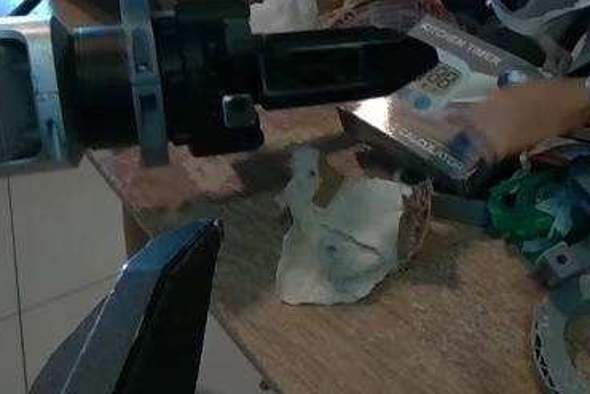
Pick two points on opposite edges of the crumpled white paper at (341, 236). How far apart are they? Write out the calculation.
Actual size ≈ 5.2 cm
Edge pixels: (291, 223), (413, 256)
Size in pixels = sqrt((413 - 291)^2 + (256 - 223)^2) = 126 px
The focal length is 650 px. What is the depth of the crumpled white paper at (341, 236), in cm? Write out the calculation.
Distance from the camera = focal length * actual size / size in pixels = 650 * 5.2 / 126 = 26.8 cm
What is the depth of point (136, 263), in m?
0.089
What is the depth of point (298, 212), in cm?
26.4
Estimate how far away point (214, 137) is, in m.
0.260
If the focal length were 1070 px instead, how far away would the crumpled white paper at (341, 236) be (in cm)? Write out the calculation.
Distance from the camera = focal length * actual size / size in pixels = 1070 * 5.2 / 126 = 44.2 cm
